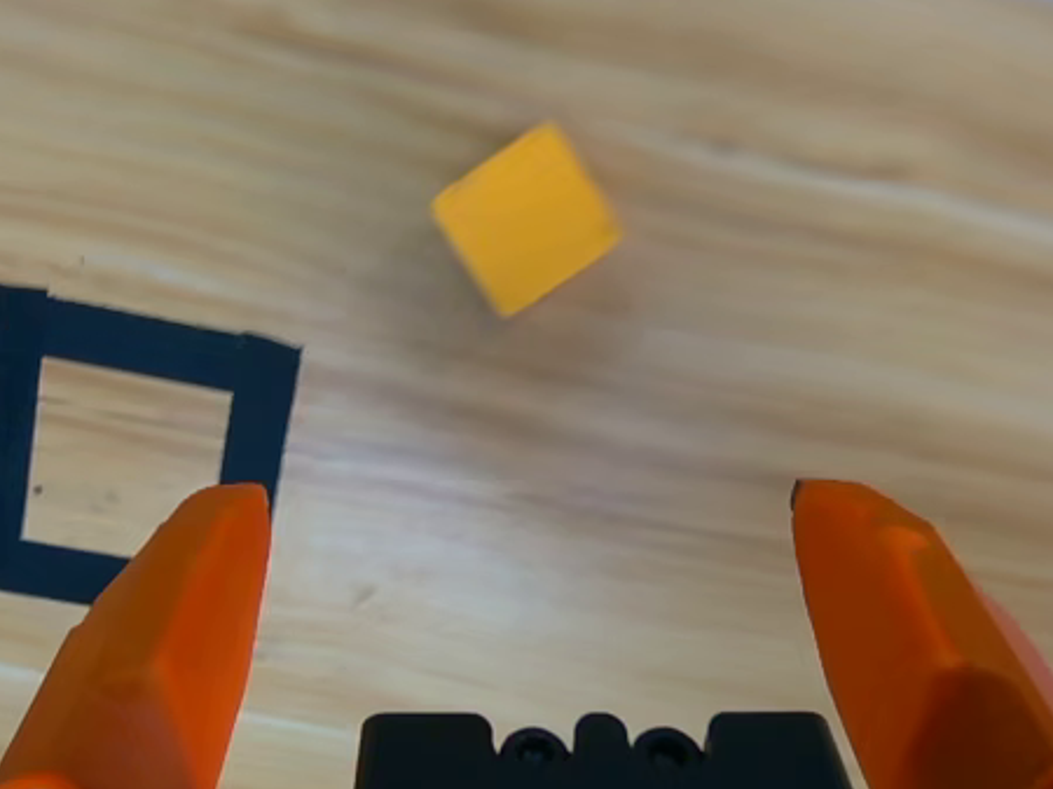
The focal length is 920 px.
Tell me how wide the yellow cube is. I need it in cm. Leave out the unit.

4.1

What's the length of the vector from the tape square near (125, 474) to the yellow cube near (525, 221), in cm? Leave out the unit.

15.8

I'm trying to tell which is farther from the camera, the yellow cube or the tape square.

tape square

